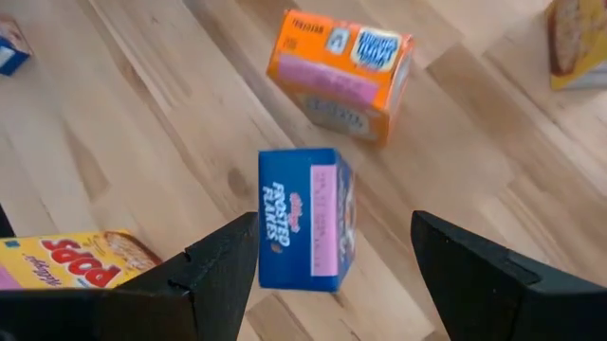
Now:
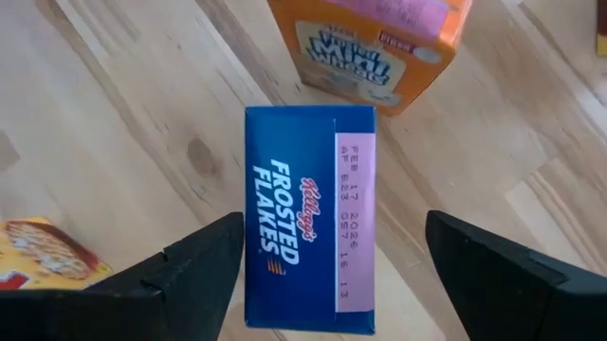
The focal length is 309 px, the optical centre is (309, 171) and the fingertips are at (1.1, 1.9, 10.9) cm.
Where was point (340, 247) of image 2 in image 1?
[314, 235]
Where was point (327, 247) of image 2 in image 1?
[306, 235]
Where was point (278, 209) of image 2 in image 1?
[277, 213]
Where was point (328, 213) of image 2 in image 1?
[307, 214]
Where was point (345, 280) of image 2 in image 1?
[318, 256]
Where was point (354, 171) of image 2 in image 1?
[323, 188]
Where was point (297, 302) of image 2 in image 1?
[289, 270]
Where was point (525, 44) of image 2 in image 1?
[492, 86]
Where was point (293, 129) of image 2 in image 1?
[286, 164]
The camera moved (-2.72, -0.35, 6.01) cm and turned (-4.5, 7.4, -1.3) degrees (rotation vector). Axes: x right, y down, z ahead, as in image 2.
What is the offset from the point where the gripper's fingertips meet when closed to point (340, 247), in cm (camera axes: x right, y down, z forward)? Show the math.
Match in image 1: (314, 235)
Lens distortion: small
With the camera's turn undone = (314, 235) rotated by (4.5, -7.4, 1.3) degrees = (273, 210)
Disparity in x = 273 − 340 = -67 px
Pixels from centre = 273 − 309 = -36 px
Depth = (focal length × move right − pixels from centre × move ahead) / disparity = (309 × (-2.72) − (-36) × 6.01) / (-67) = (-840.48 − (-216.36)) / (-67) = -624.12 / (-67) = 9.3 cm
Right of the camera = (x − centre x) × depth / focal length = (340 − 309) × 9.3 / 309 = 0.9 cm
Down from the camera = (y − centre y) × depth / focal length = (247 − 171) × 9.3 / 309 = 2.3 cm
Offset = (right, down, depth) − fingertips = (0.9, 2.3, 9.3) − (1.1, 1.9, 10.9) = (-0.2, 0.4, -1.6) cm
If I closed now, would that point be between the fingertips? yes
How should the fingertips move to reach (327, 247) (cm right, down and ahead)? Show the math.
Match in image 1: (306, 235)
Lens distortion: small
With the camera's turn undone = (306, 235) rotated by (4.5, -7.4, 1.3) degrees = (265, 210)
Disparity in x = 265 − 327 = -62 px
Pixels from centre = 265 − 309 = -44 px
Depth = (focal length × move right − pixels from centre × move ahead) / disparity = (309 × (-2.72) − (-44) × 6.01) / (-62) = (-840.48 − (-264.44)) / (-62) = -576.04 / (-62) = 9.3 cm
Right of the camera = (x − centre x) × depth / focal length = (327 − 309) × 9.3 / 309 = 0.5 cm
Down from the camera = (y − centre y) × depth / focal length = (247 − 171) × 9.3 / 309 = 2.3 cm
Offset = (right, down, depth) − fingertips = (0.5, 2.3, 9.3) − (1.1, 1.9, 10.9) = (-0.6, 0.4, -1.6) cm
If I closed now, would that point be between the fingertips? yes
